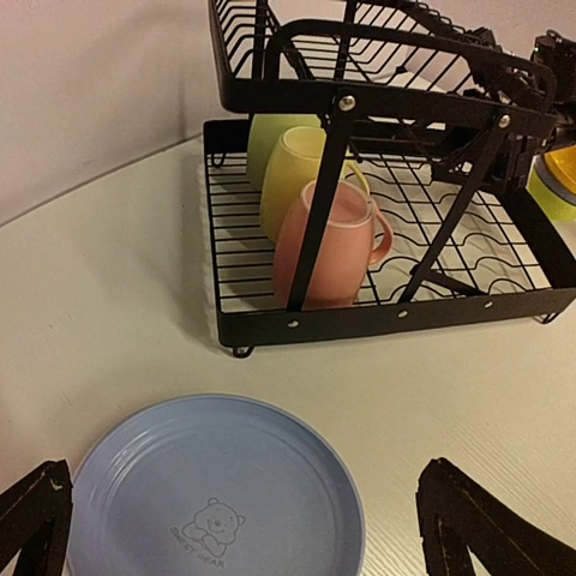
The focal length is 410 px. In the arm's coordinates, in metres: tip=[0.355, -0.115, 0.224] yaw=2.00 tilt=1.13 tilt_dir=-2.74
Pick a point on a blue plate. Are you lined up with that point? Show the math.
Blue plate: pixel (207, 485)
Spot straight below the gripper: (230, 538)
Error right in the image ≈ -0.017 m
Error up in the image ≈ 0.040 m
Image right, in the arm's axes = (cos(yaw), sin(yaw)) = (cos(2.00), sin(2.00)) = (-0.416, 0.909)
Image up, in the arm's axes = (-sin(yaw), cos(yaw)) = (-0.909, -0.416)
Move = error right × image right + error up × image up = -0.017 × (-0.416, 0.909) + 0.040 × (-0.909, -0.416) = (-0.029, -0.032) m
Target = tip + move = (0.355, -0.115) + (-0.029, -0.032) = (0.326, -0.147) m
Distance to move = √((-0.029)² + (-0.032)²) = 0.043 m
Lined up (within 0.02 m)? 0.043 ≥ 0.02, so no
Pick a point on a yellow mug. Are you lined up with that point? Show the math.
Yellow mug: pixel (295, 159)
Spot straight below the gripper: (230, 538)
Error right in the image ≈ 0.047 m
Error up in the image ≈ 0.271 m
Image right, in the arm's axes = (cos(yaw), sin(yaw)) = (cos(2.00), sin(2.00)) = (-0.416, 0.909)
Image up, in the arm's axes = (-sin(yaw), cos(yaw)) = (-0.909, -0.416)
Move = error right × image right + error up × image up = 0.047 × (-0.416, 0.909) + 0.271 × (-0.909, -0.416) = (-0.266, -0.070) m
Target = tip + move = (0.355, -0.115) + (-0.266, -0.070) = (0.089, -0.185) m
Distance to move = √((-0.266)² + (-0.070)²) = 0.275 m
Lined up (within 0.02 m)? 0.275 ≥ 0.02, so no
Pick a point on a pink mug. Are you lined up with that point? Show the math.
Pink mug: pixel (348, 251)
Spot straight below the gripper: (230, 538)
Error right in the image ≈ 0.083 m
Error up in the image ≈ 0.188 m
Image right, in the arm's axes = (cos(yaw), sin(yaw)) = (cos(2.00), sin(2.00)) = (-0.416, 0.909)
Image up, in the arm's axes = (-sin(yaw), cos(yaw)) = (-0.909, -0.416)
Move = error right × image right + error up × image up = 0.083 × (-0.416, 0.909) + 0.188 × (-0.909, -0.416) = (-0.205, -0.003) m
Target = tip + move = (0.355, -0.115) + (-0.205, -0.003) = (0.150, -0.118) m
Distance to move = √((-0.205)² + (-0.003)²) = 0.205 m
Lined up (within 0.02 m)? 0.205 ≥ 0.02, so no
